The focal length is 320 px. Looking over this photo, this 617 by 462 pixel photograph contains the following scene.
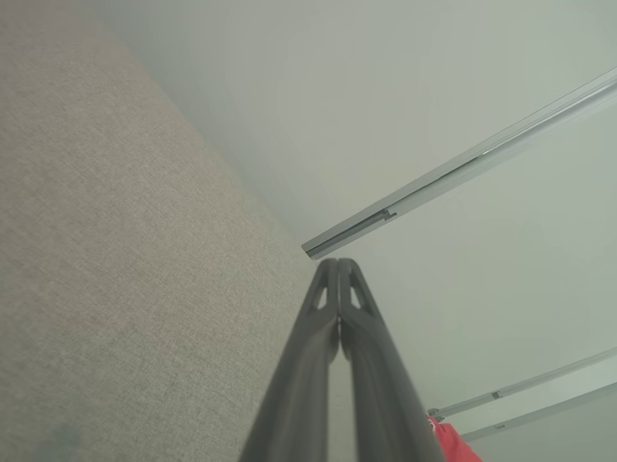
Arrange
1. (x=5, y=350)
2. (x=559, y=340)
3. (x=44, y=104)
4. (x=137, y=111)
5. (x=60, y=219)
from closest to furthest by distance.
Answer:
(x=5, y=350) → (x=60, y=219) → (x=44, y=104) → (x=137, y=111) → (x=559, y=340)

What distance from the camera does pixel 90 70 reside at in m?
0.305

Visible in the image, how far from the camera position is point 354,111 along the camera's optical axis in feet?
2.221

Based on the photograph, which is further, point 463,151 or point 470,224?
point 470,224

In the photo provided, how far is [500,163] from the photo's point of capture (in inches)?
28.46

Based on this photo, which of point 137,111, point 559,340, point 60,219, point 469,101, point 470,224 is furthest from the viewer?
point 559,340

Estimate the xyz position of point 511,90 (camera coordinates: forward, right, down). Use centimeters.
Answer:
(64.2, 44.0, -31.0)

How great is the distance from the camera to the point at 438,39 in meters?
0.603

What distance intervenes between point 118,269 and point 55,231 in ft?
0.133

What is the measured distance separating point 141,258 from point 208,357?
88 mm

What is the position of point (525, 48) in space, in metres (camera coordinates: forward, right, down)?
(0.597, 0.442, -0.377)

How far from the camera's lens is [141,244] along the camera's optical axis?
0.243m

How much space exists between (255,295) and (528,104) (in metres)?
0.727

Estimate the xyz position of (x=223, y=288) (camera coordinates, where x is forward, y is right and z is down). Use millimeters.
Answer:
(290, -76, 52)

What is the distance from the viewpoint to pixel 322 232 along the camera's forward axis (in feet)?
2.740

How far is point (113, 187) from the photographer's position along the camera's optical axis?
25.1 centimetres

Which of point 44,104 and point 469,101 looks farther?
point 469,101

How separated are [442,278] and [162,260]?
0.833 meters

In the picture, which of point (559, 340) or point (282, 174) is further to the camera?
point (559, 340)

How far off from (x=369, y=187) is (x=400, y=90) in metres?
0.227

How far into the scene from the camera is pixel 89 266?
0.664 ft

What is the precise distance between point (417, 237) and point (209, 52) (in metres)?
0.637

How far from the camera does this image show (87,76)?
29.7 cm
